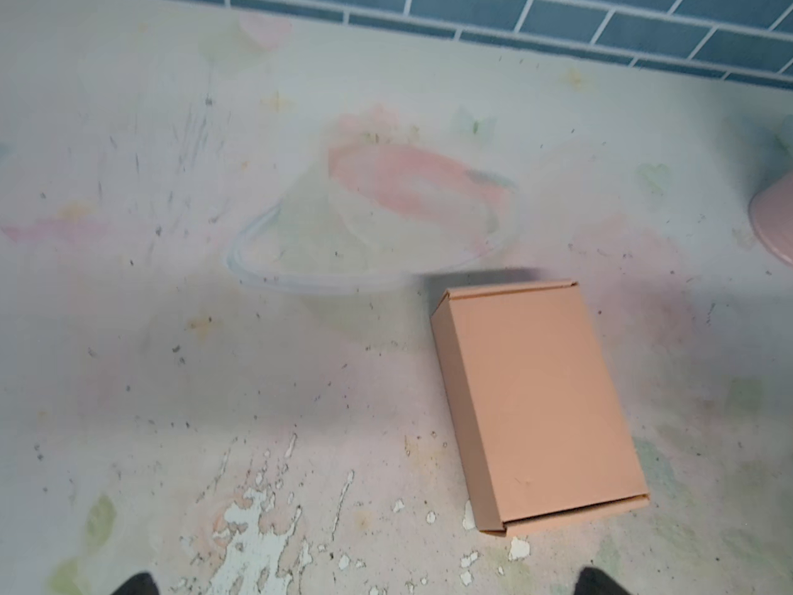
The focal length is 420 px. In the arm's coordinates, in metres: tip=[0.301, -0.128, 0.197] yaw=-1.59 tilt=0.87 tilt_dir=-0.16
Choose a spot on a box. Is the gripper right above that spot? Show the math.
Box: pixel (553, 468)
Spot straight below the gripper: (307, 553)
Offset right in the picture ≈ 0.151 m
Offset up in the picture ≈ 0.045 m
Picture right, in the arm's axes = (cos(yaw), sin(yaw)) = (cos(-1.59), sin(-1.59)) = (-0.019, -1.000)
Picture up, in the arm's axes = (-sin(yaw), cos(yaw)) = (1.000, -0.019)
Move = offset right × picture right + offset up × picture up = 0.151 × (-0.019, -1.000) + 0.045 × (1.000, -0.019) = (0.042, -0.152) m
Target = tip + move = (0.301, -0.128) + (0.042, -0.152) = (0.343, -0.280) m
Length of the move = √(0.042² + (-0.152)²) = 0.158 m
Lined up (within 0.02 m)? 0.158 ≥ 0.02, so no
